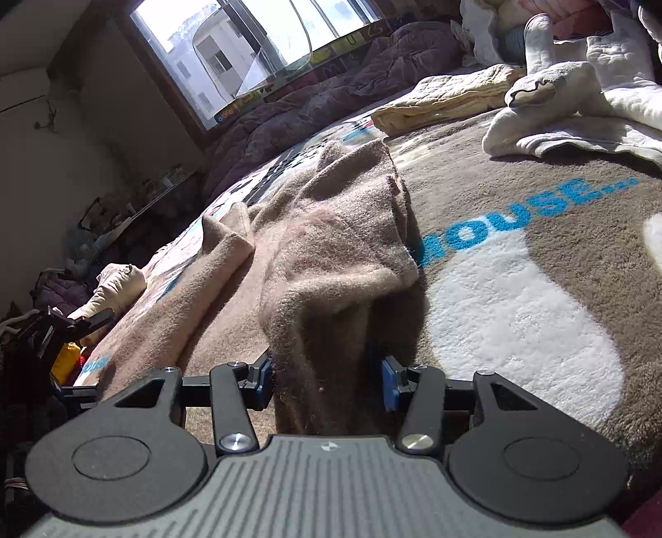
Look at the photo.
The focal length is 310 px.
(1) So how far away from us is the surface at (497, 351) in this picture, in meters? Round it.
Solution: about 0.12 m
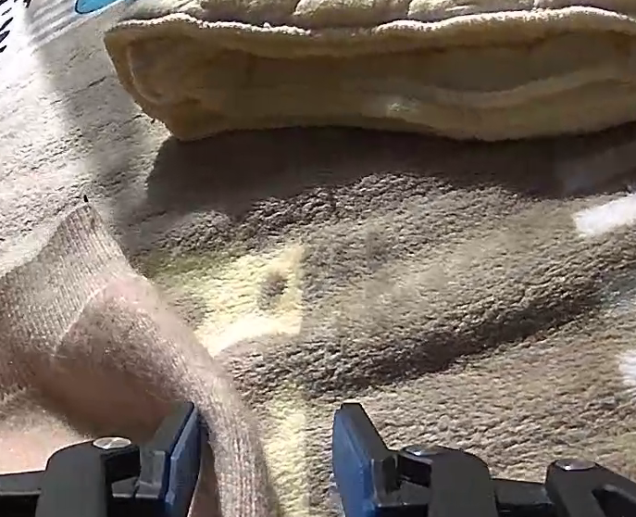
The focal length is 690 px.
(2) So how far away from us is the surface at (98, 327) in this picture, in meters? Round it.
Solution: about 0.17 m
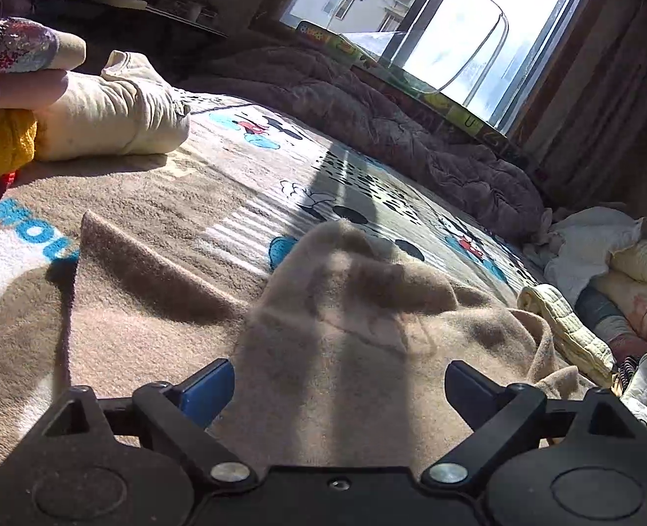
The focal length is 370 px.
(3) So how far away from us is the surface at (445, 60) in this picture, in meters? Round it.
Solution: about 1.53 m
